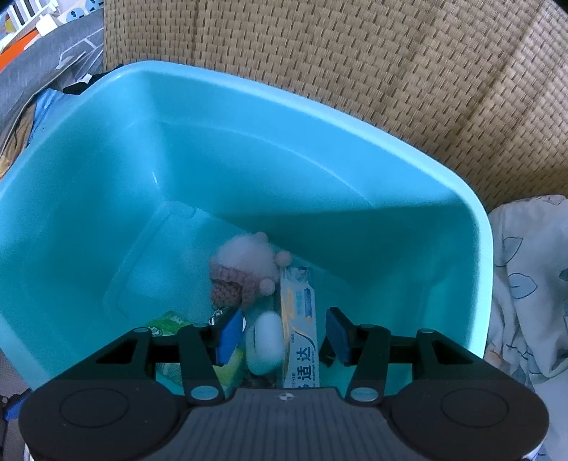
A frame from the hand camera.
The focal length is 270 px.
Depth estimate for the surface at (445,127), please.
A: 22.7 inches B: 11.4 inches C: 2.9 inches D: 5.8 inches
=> B
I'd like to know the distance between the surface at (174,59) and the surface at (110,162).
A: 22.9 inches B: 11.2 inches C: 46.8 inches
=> B
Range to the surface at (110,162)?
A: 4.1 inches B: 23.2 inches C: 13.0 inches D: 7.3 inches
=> D
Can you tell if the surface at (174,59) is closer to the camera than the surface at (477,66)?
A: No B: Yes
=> A
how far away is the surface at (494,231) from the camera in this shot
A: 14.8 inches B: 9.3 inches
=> B
